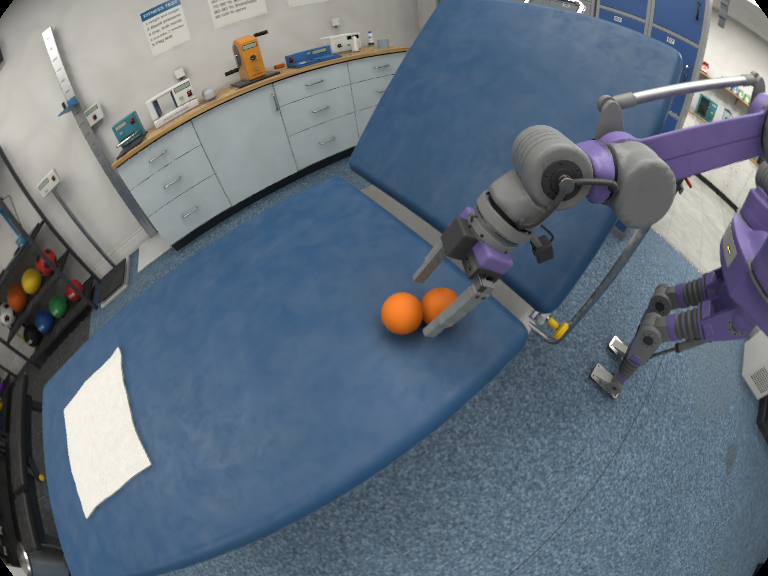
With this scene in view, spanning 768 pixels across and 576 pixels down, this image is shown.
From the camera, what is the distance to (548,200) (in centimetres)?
21.6

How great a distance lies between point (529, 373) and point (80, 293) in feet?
9.880

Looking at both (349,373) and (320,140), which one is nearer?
(349,373)

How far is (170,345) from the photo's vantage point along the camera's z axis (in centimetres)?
44.4

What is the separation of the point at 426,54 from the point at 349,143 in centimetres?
162.0

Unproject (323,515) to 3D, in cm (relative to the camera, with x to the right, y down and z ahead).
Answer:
(-21.9, 82.3, 77.6)

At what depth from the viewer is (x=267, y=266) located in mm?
538

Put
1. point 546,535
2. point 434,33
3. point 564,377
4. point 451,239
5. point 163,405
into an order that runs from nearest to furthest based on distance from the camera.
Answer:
point 451,239, point 163,405, point 434,33, point 546,535, point 564,377

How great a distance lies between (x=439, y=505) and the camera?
0.775 m

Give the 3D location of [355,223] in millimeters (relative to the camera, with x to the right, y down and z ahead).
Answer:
(-60, -137, 587)

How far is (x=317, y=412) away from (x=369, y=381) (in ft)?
0.286

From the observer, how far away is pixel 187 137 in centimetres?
123.5

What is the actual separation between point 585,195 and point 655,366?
1462 millimetres

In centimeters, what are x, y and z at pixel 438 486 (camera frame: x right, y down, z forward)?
(19.3, 70.3, 81.9)

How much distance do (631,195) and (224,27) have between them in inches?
98.76

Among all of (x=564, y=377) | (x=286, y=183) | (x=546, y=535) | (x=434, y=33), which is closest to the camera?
(x=434, y=33)

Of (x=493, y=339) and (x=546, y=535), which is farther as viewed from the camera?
(x=546, y=535)

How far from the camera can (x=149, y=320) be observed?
1.592 ft

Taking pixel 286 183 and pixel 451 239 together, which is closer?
pixel 451 239

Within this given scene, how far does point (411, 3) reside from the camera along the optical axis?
1.772 meters

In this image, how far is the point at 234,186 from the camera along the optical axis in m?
1.663

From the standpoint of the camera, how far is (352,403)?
14.55 inches

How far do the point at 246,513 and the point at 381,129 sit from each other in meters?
0.819
